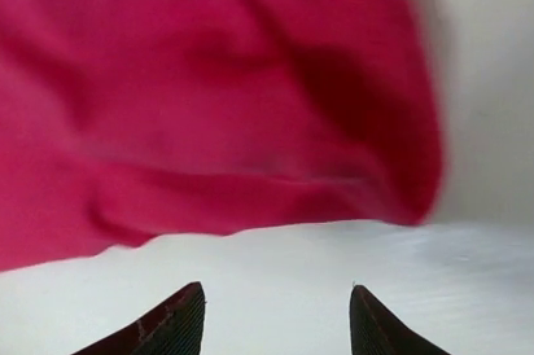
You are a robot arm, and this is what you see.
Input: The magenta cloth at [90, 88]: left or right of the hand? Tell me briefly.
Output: To line up with the magenta cloth at [90, 88], the gripper must shift left.
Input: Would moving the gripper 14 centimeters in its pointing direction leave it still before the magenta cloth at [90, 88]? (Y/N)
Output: N
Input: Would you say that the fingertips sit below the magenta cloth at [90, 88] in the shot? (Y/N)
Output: Y.
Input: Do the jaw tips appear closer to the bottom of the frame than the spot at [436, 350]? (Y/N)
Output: N.
